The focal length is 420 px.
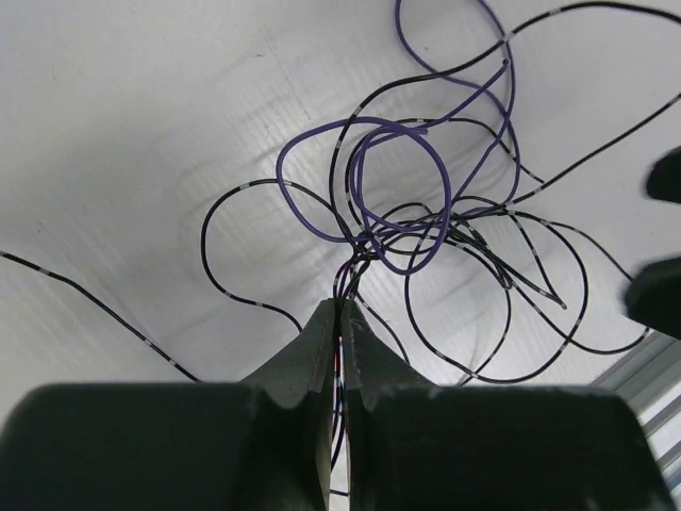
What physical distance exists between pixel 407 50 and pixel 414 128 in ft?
0.103

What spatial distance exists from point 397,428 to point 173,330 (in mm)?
149

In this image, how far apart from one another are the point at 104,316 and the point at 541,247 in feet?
0.639

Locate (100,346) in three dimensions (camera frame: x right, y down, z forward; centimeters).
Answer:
(-8.8, 3.0, 16.1)

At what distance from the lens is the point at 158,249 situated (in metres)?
0.160

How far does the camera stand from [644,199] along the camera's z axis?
21.0 centimetres

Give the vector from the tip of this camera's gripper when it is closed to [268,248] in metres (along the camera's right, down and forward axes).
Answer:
(-0.023, -0.025, 0.019)

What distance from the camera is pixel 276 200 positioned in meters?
0.166

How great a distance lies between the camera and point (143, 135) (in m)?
0.152

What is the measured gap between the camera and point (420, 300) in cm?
18.8

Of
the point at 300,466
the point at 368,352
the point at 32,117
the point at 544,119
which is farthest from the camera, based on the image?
the point at 544,119

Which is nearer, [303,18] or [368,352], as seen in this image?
[368,352]

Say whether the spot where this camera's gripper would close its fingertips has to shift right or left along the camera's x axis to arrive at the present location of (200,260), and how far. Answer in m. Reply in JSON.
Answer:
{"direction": "left", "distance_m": 0.049}

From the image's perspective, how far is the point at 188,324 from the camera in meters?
0.167

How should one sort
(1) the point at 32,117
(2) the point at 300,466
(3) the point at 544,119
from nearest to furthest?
(2) the point at 300,466 → (1) the point at 32,117 → (3) the point at 544,119

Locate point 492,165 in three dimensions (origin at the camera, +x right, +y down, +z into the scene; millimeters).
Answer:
(73, -46, 186)

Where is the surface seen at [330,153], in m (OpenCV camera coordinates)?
(0.000, -0.046, 0.166)

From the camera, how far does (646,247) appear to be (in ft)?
0.710

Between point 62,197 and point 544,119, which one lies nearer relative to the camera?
point 62,197

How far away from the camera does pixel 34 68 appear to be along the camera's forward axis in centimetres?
14.1

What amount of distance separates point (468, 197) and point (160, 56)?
0.444ft

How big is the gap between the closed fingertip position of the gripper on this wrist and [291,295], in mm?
29

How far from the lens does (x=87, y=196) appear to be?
15.1 centimetres

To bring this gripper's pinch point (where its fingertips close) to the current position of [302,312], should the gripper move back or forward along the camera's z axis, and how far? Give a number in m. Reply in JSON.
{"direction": "forward", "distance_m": 0.028}

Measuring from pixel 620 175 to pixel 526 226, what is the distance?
6.0 centimetres

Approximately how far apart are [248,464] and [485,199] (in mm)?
176

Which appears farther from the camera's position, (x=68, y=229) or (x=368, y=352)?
(x=68, y=229)
